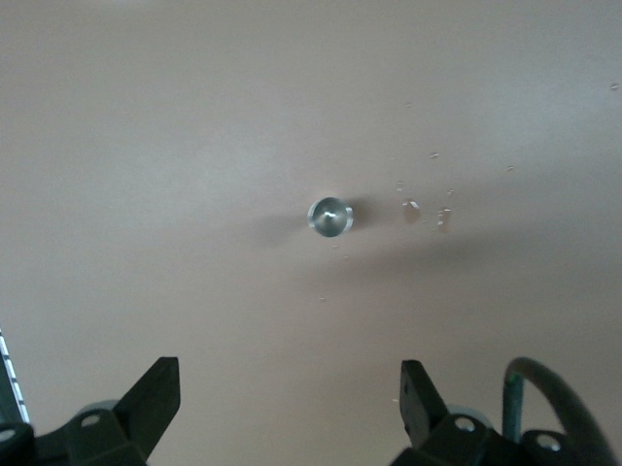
i need the depth for the spot at pixel (33, 49)
Measure in centimeters. -> 53.8 centimeters
Let me know whether the spot at pixel (203, 448) is farther from the camera than 30 centimeters. Reply YES or NO. -> YES
For this image, determine the depth of the spot at pixel (378, 219). Measure in centimeters. -> 55.6 centimeters
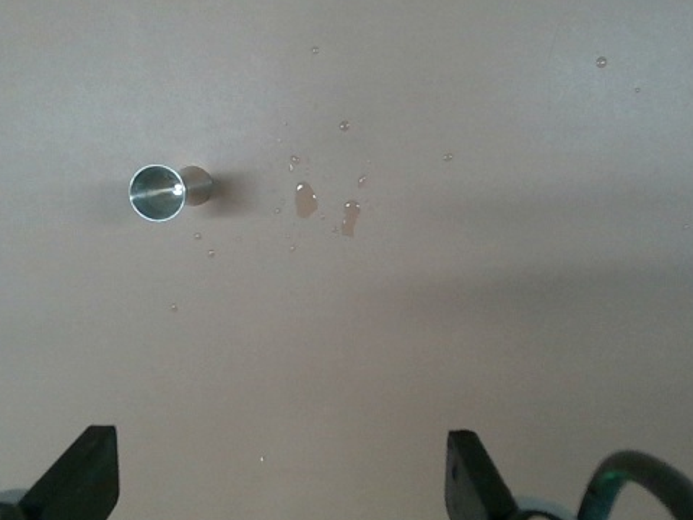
i need the depth for the spot at pixel (155, 178)
Measure in centimeters. -> 47.2 centimeters
Let me know whether the spot at pixel (55, 273) is farther from the camera than 30 centimeters. Reply YES or NO. -> YES
For this image, determine the depth of the spot at pixel (186, 259). Measure in centimeters. -> 59.5 centimeters
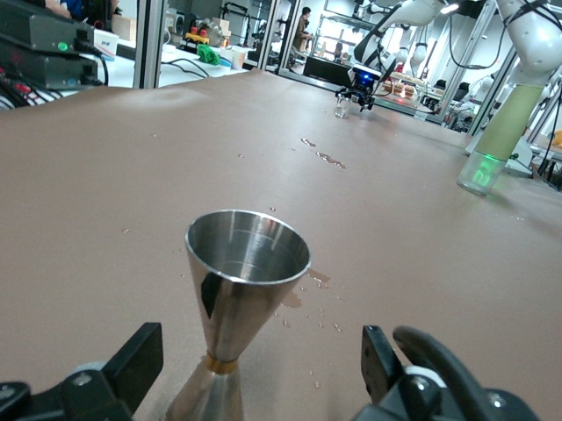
i need the depth for the spot at pixel (488, 149)
Measure in centimeters. -> 72.4 centimeters
Let me know whether the spot at pixel (133, 220) is farther from the camera than 20 centimeters. Reply YES or NO. -> YES
For this image, determine the depth of the spot at pixel (442, 229). Measure in centimeters. -> 51.8 centimeters
